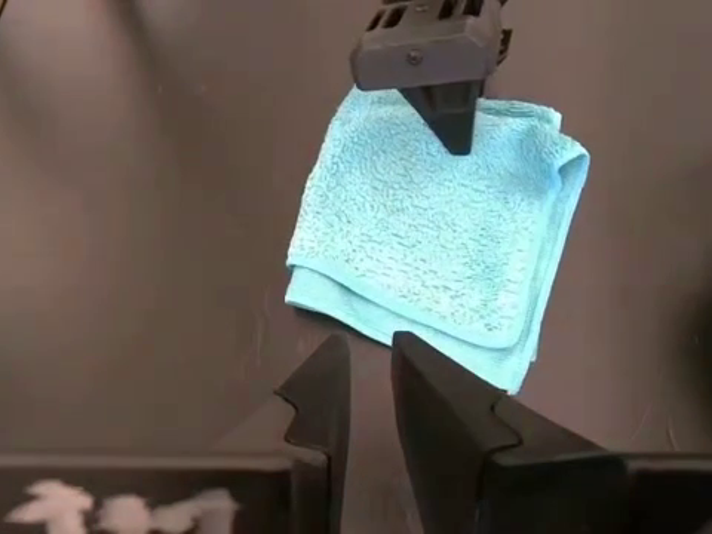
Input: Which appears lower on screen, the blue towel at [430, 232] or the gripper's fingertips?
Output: The gripper's fingertips
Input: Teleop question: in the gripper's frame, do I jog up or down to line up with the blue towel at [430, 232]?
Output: Down
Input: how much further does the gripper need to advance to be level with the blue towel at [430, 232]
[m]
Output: 0.184 m
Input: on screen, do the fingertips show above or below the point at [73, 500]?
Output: Above
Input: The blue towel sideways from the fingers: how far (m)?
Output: Right: 0.055 m
